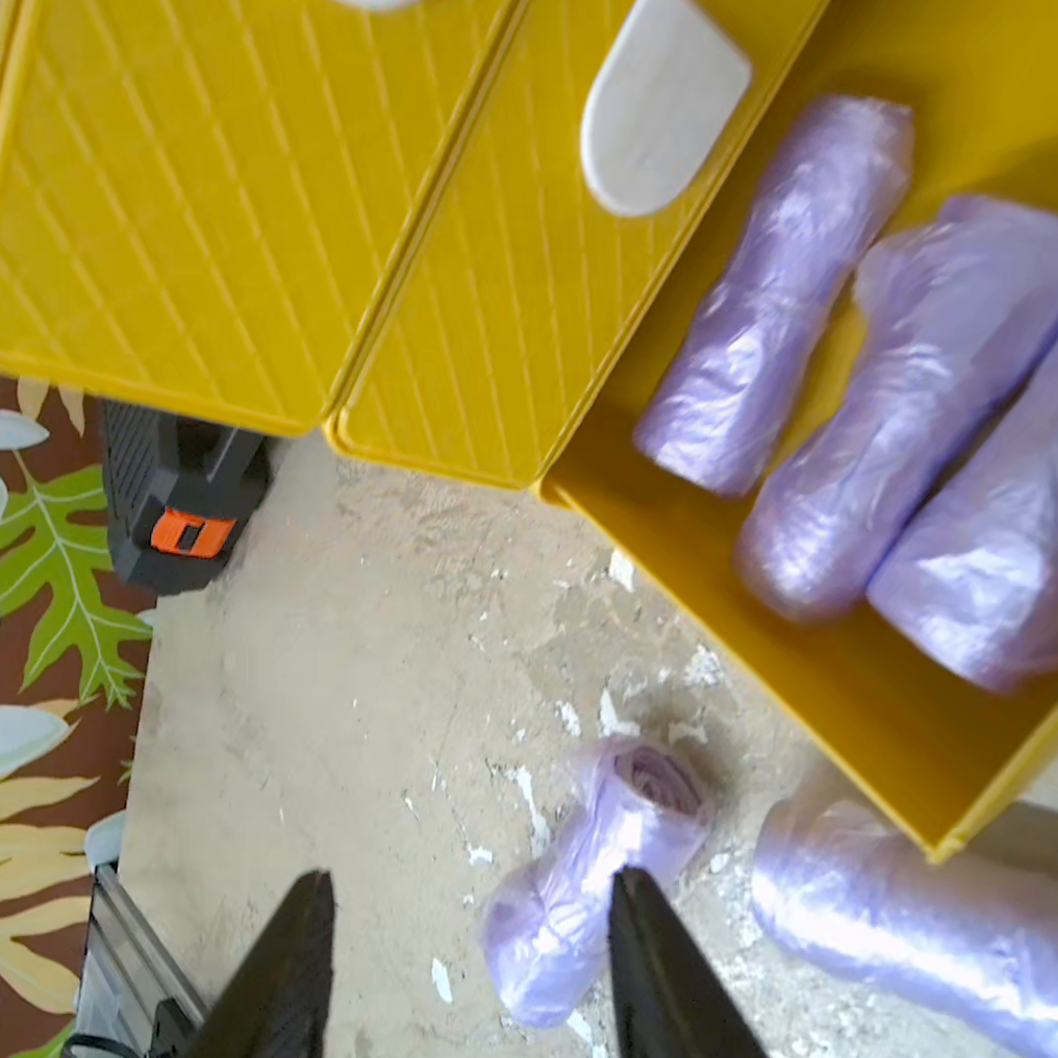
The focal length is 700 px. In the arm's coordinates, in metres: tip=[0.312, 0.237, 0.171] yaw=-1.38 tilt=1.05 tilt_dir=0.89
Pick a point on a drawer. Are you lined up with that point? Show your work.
Drawer: pixel (528, 283)
Spot straight below the gripper: (855, 820)
Offset right in the image ≈ -0.025 m
Offset up in the image ≈ 0.118 m
Image right, in the arm's axes = (cos(yaw), sin(yaw)) = (cos(-1.38), sin(-1.38)) = (0.190, -0.982)
Image up, in the arm's axes = (-sin(yaw), cos(yaw)) = (0.982, 0.190)
Move = offset right * image right + offset up * image up = -0.025 * (0.190, -0.982) + 0.118 * (0.982, 0.190) = (0.111, 0.047) m
Target = tip + move = (0.312, 0.237) + (0.111, 0.047) = (0.423, 0.284) m
Length of the move = sqrt(0.111^2 + 0.047^2) = 0.121 m
Lined up (within 0.02 m)? 0.121 >= 0.02, so no
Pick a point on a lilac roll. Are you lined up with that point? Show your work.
Lilac roll: pixel (834, 183)
Spot straight below the gripper: (855, 820)
Offset right in the image ≈ 0.021 m, ignoring height (the point only appears left of the landing spot because of the viewpoint)
Offset up in the image ≈ 0.158 m
Image right, in the arm's axes = (cos(yaw), sin(yaw)) = (cos(-1.38), sin(-1.38)) = (0.190, -0.982)
Image up, in the arm's axes = (-sin(yaw), cos(yaw)) = (0.982, 0.190)
Move = offset right * image right + offset up * image up = 0.021 * (0.190, -0.982) + 0.158 * (0.982, 0.190) = (0.159, 0.009) m
Target = tip + move = (0.312, 0.237) + (0.159, 0.009) = (0.471, 0.246) m
Length of the move = sqrt(0.159^2 + 0.009^2) = 0.159 m
Lined up (within 0.02 m)? 0.159 >= 0.02, so no
